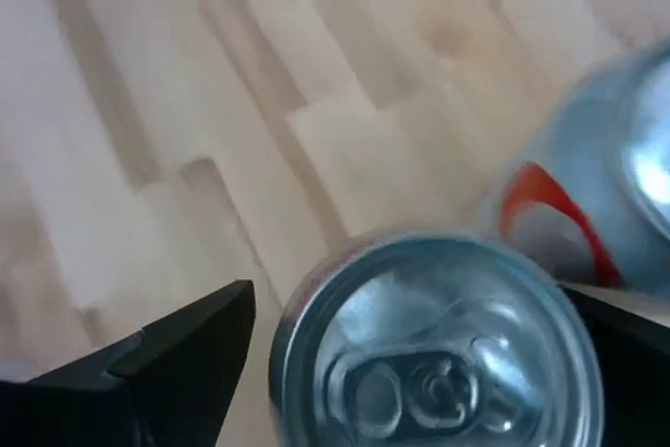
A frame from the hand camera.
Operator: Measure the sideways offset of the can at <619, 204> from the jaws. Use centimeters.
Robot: right by 4.2
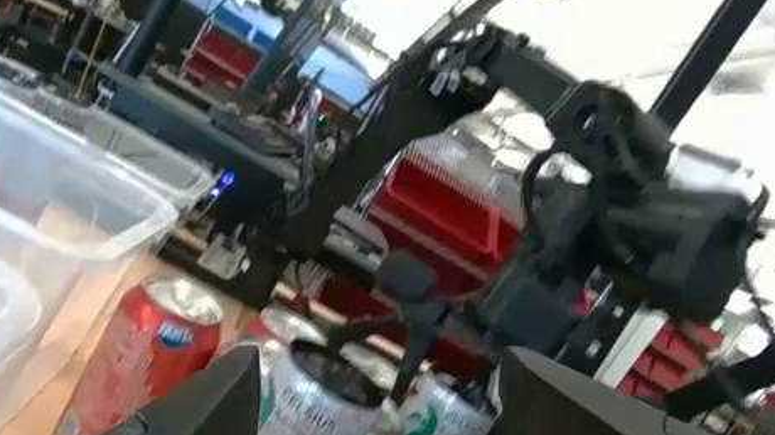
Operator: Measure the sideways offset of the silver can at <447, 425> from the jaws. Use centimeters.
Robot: right by 6.1
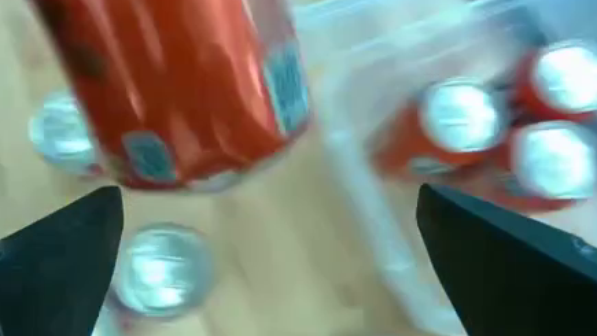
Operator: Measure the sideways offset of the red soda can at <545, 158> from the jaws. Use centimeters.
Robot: right by 20.5
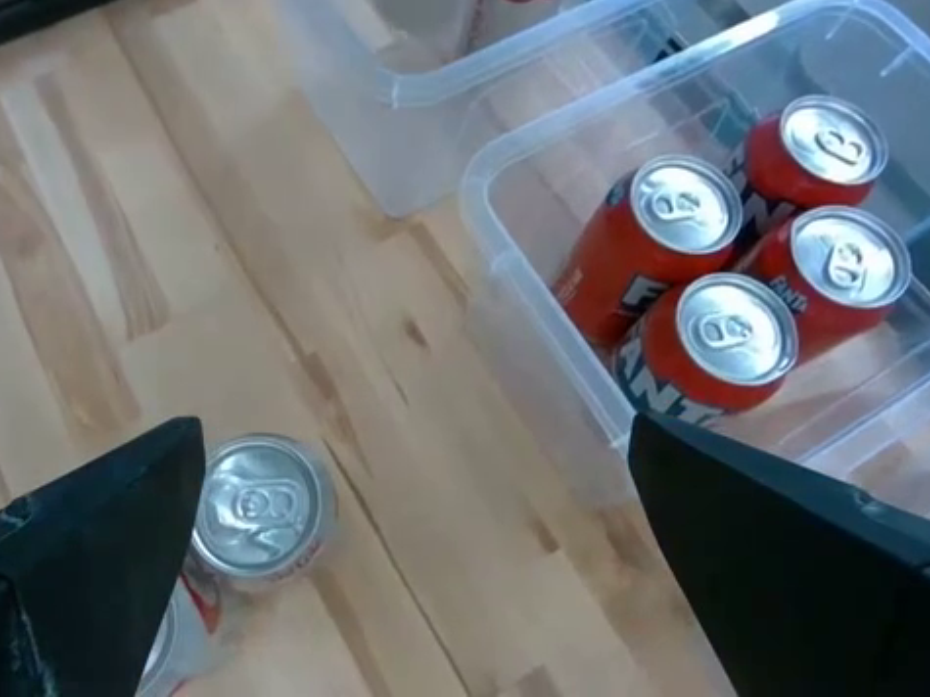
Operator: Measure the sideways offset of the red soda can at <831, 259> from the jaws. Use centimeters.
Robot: right by 20.3
